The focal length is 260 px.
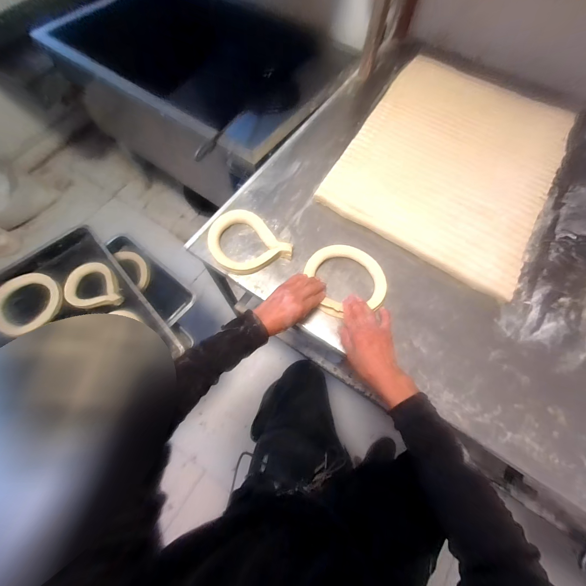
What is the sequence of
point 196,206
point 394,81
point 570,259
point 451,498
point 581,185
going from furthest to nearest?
point 196,206, point 394,81, point 581,185, point 570,259, point 451,498

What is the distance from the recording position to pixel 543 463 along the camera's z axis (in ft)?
1.48

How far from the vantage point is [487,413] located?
474mm

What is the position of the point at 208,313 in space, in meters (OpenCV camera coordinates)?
(-0.449, 0.111, 1.404)

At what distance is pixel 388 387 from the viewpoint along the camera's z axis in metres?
0.43

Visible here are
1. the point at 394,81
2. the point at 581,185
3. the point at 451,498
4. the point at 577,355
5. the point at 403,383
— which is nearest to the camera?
the point at 451,498

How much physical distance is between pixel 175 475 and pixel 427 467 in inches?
45.54

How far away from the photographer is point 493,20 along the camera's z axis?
766 mm

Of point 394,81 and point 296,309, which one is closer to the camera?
point 296,309

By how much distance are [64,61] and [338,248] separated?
1437mm

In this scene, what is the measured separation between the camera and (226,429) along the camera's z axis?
1157 millimetres

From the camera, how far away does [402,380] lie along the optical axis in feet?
1.43

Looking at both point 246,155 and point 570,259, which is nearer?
point 570,259

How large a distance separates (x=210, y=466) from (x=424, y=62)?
169.0 centimetres

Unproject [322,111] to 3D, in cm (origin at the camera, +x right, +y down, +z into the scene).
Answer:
(8.8, -54.8, 79.4)

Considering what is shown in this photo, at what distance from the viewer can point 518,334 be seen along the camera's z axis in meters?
0.53

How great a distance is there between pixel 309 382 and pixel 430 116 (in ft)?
2.76

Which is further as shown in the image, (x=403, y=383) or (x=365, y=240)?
(x=365, y=240)

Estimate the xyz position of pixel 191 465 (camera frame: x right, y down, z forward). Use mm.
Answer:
(-433, 740, 1130)

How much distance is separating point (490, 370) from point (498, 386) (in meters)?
0.03

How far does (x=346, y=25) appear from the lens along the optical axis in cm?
103.4

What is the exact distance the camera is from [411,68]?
0.85m

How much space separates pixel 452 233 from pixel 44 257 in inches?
46.35
